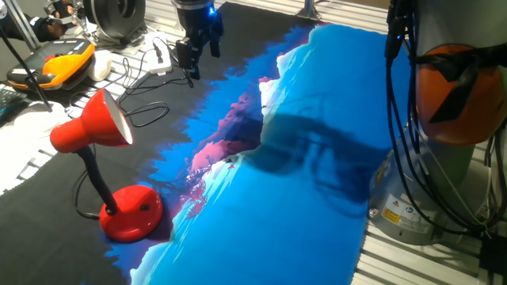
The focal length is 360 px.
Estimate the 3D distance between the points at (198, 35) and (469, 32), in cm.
48.9
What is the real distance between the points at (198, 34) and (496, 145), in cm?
55.7
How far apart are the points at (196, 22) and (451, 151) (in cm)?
50.4
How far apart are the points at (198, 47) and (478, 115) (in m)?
0.521
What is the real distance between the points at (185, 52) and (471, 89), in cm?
50.4
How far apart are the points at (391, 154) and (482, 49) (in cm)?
30.0
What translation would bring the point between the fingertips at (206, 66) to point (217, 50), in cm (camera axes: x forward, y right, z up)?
0.8, 2.5, 3.8
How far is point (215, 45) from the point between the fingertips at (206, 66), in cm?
5.2
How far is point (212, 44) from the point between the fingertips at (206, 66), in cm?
5.2
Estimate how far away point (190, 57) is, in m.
0.743
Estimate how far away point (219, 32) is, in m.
0.829
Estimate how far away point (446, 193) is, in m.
0.656
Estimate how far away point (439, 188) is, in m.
0.653
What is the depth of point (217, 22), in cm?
80.6
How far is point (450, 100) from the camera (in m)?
0.483
